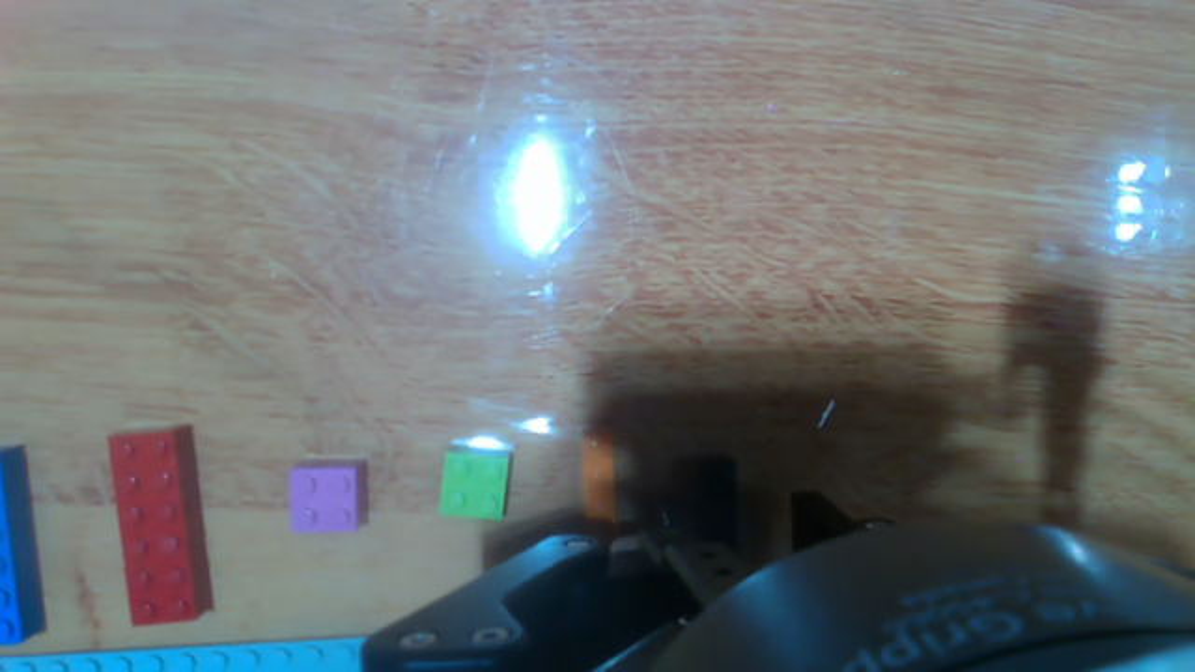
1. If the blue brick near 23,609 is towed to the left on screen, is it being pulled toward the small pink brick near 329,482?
No
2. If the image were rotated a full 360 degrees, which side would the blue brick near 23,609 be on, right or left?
Left
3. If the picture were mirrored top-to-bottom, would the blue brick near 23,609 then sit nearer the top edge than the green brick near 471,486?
Yes
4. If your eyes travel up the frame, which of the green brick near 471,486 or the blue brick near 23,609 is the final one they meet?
The green brick
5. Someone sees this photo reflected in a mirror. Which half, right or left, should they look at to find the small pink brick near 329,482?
Right
